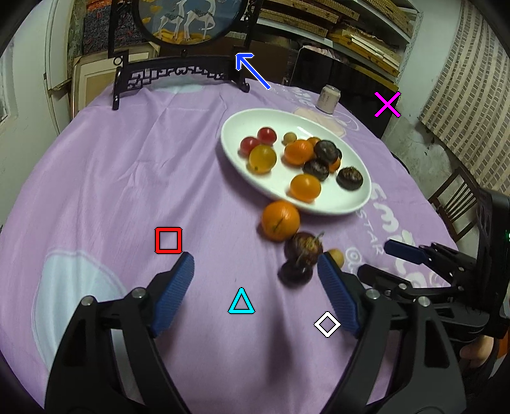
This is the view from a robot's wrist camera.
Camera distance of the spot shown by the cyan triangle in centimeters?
15.8cm
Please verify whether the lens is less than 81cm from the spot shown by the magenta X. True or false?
false
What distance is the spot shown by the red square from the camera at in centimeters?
17.2cm
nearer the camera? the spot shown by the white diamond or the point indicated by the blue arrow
the spot shown by the white diamond
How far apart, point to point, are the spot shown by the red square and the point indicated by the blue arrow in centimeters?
56.9cm
